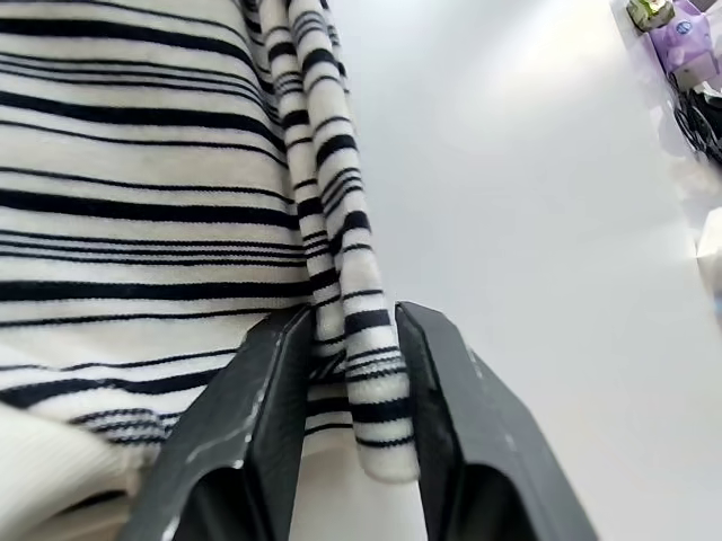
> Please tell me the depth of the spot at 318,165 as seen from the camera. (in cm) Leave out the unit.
9.4
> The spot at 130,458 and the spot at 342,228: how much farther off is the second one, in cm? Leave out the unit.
2.7
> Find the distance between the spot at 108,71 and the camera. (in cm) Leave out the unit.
8.6
